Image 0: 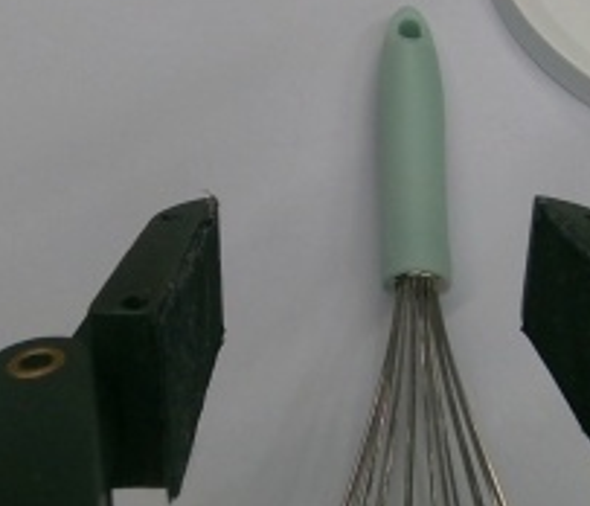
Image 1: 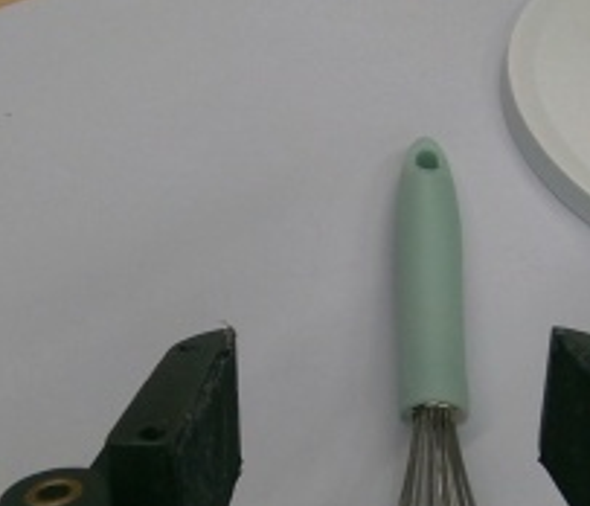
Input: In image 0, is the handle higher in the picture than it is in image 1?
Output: Yes.
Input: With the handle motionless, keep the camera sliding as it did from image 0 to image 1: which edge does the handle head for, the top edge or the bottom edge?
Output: The bottom edge.
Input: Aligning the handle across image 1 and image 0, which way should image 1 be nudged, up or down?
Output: Up.
